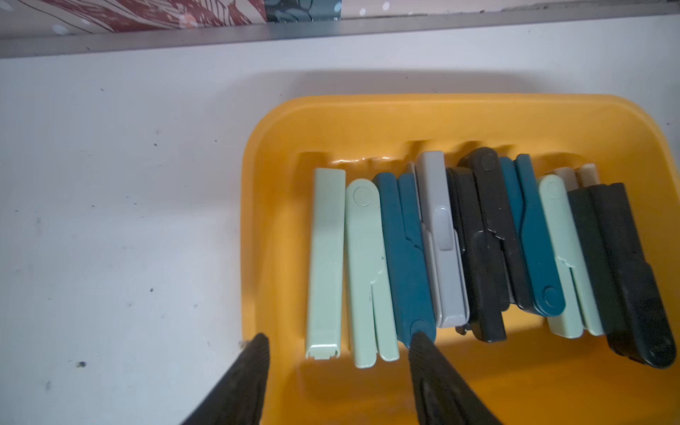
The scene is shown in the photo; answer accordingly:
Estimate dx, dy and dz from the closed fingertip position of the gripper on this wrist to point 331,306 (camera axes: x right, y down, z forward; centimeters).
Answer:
(-0.6, 2.1, 9.0)

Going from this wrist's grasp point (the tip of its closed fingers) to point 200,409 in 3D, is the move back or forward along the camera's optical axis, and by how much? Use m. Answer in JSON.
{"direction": "back", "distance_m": 0.035}

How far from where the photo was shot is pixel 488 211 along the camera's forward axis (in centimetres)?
21.6

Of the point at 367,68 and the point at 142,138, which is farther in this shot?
the point at 367,68

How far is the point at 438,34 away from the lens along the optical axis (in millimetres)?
284

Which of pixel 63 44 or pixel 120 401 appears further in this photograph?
pixel 63 44

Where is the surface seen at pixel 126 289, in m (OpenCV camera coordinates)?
(-0.175, 0.064, 0.197)

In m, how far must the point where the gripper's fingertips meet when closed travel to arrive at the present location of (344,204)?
0.12

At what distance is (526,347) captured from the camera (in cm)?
22.9

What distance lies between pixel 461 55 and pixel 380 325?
29.5 cm

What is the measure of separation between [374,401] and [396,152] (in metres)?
0.21

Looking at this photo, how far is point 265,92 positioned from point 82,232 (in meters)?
0.20

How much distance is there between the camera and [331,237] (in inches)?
7.53

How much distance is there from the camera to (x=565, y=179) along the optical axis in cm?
23.6

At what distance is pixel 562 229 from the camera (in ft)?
0.74

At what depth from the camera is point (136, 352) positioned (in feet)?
0.63

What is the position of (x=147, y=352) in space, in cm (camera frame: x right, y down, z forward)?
(-15.4, 10.9, 19.2)

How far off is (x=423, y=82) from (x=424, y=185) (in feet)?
0.43

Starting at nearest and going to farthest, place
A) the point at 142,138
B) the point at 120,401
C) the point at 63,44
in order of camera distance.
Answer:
the point at 120,401 → the point at 142,138 → the point at 63,44

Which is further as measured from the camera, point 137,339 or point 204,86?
point 204,86

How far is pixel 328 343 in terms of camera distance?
181 millimetres

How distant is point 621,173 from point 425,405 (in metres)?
0.30

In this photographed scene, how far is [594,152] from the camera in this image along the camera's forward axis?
0.797ft

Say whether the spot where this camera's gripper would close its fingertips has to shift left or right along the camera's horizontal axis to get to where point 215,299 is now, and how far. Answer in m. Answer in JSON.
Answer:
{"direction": "left", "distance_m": 0.106}

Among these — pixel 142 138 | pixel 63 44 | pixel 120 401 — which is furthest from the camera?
pixel 63 44

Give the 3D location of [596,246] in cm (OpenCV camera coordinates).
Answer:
(23.1, 3.2, 21.3)

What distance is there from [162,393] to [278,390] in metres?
0.10
